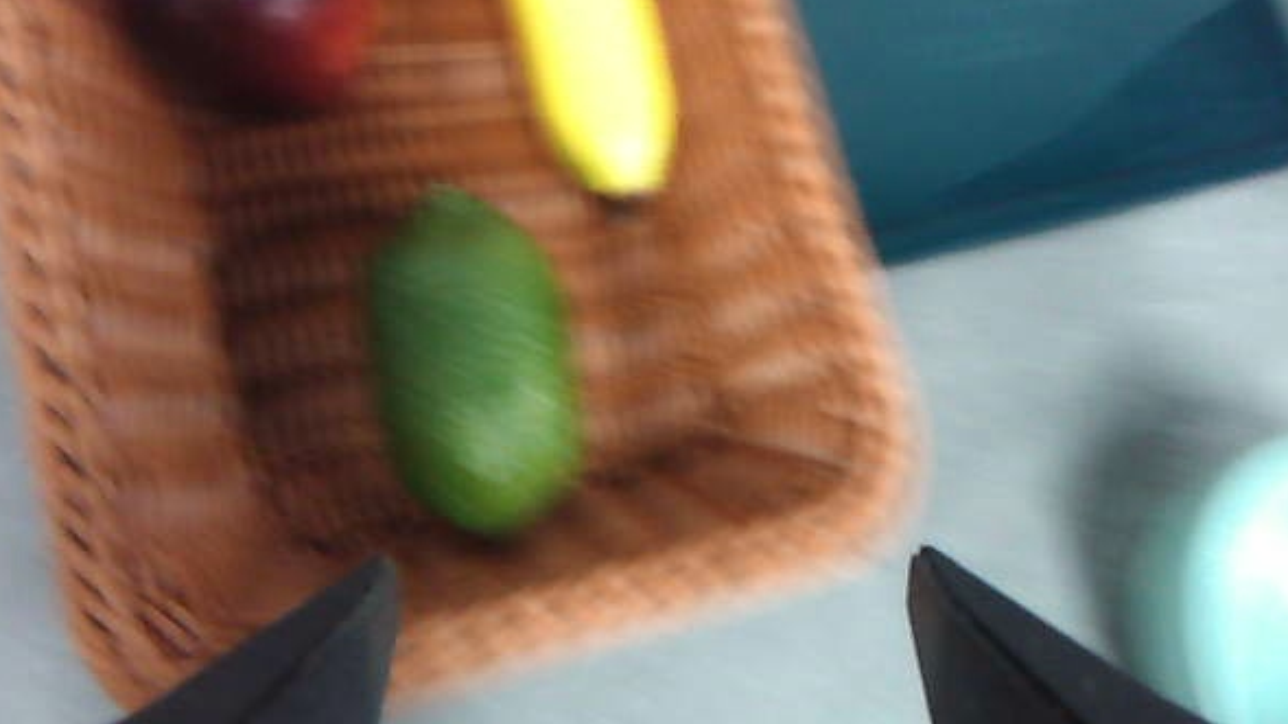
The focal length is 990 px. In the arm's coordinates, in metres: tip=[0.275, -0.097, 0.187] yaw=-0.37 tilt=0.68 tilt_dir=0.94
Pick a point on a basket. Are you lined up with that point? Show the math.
Basket: pixel (818, 475)
Where the gripper would land, going straight down: (568, 608)
Offset right in the image ≈ 0.066 m
Offset up in the image ≈ 0.033 m
Image right, in the arm's axes = (cos(yaw), sin(yaw)) = (cos(-0.37), sin(-0.37)) = (0.932, -0.362)
Image up, in the arm's axes = (-sin(yaw), cos(yaw)) = (0.362, 0.932)
Move = offset right × image right + offset up × image up = 0.066 × (0.932, -0.362) + 0.033 × (0.362, 0.932) = (0.073, 0.007) m
New position = tip + move = (0.275, -0.097) + (0.073, 0.007) = (0.348, -0.090) m
Distance to move = √(0.073² + 0.007²) = 0.073 m
Lined up (within 0.02 m)? 0.073 ≥ 0.02, so no
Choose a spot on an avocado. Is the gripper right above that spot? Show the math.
Avocado: pixel (471, 364)
Where the gripper would land, going straight down: (568, 608)
Offset right in the image ≈ -0.024 m
Offset up in the image ≈ 0.055 m
Image right, in the arm's axes = (cos(yaw), sin(yaw)) = (cos(-0.37), sin(-0.37)) = (0.932, -0.362)
Image up, in the arm's axes = (-sin(yaw), cos(yaw)) = (0.362, 0.932)
Move = offset right × image right + offset up × image up = -0.024 × (0.932, -0.362) + 0.055 × (0.362, 0.932) = (-0.002, 0.060) m
New position = tip + move = (0.275, -0.097) + (-0.002, 0.060) = (0.273, -0.037) m
Distance to move = √((-0.002)² + 0.060²) = 0.060 m
Lined up (within 0.02 m)? 0.060 ≥ 0.02, so no
